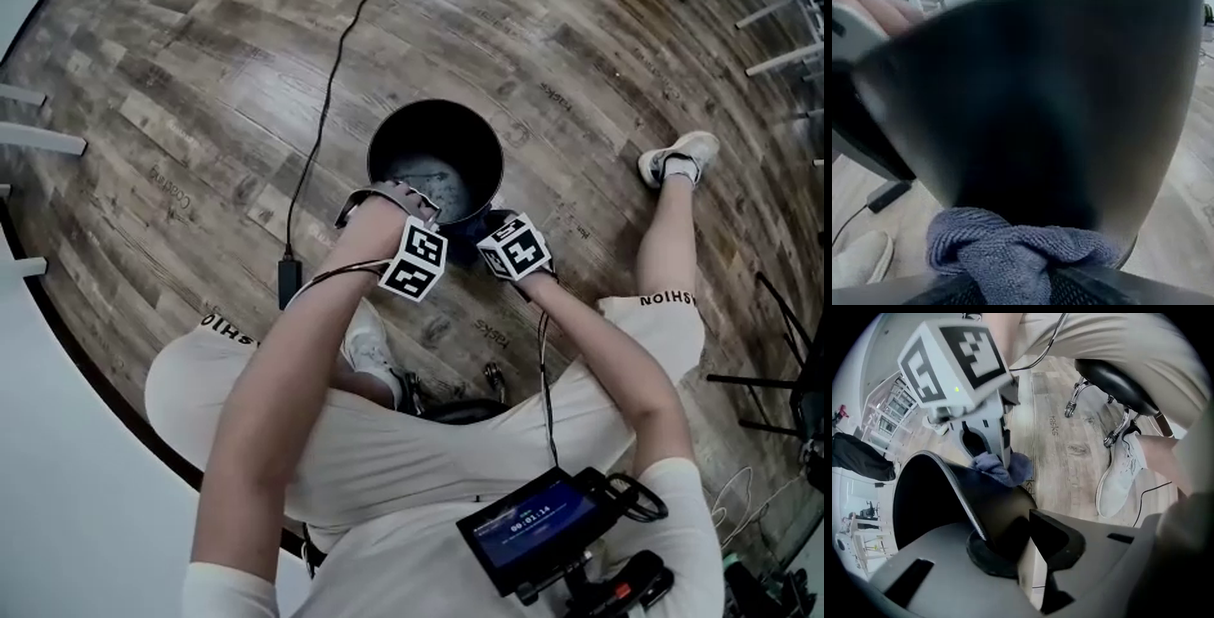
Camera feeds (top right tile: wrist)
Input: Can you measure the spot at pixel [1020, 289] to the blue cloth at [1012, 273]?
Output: Looks like 0.010 meters.
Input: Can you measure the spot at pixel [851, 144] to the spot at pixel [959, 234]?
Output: Looks like 0.098 meters.
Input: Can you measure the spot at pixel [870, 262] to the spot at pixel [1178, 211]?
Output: Looks like 0.488 meters.
